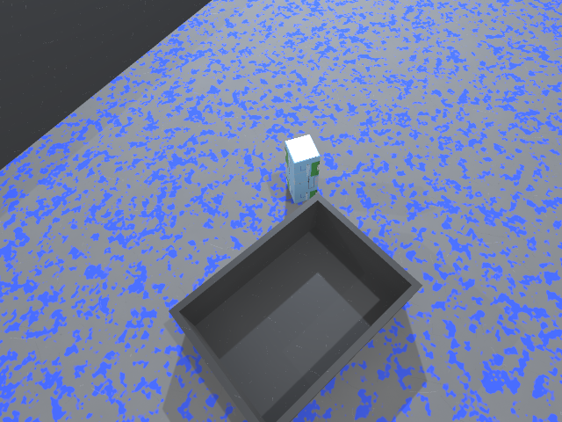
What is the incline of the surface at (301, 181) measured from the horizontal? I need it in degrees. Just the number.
90
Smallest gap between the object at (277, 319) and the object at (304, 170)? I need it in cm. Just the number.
3.0
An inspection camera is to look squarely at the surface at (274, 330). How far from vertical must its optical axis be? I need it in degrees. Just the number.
0
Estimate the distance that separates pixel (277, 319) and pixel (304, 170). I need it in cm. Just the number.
15.5
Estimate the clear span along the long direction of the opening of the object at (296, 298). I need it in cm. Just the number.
16.7
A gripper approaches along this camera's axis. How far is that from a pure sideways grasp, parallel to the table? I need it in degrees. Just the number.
60
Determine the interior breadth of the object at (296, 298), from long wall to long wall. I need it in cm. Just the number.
11.8
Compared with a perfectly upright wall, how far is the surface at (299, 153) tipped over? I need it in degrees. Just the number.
90
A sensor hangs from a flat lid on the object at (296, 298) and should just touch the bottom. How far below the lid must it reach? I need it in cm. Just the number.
5.7
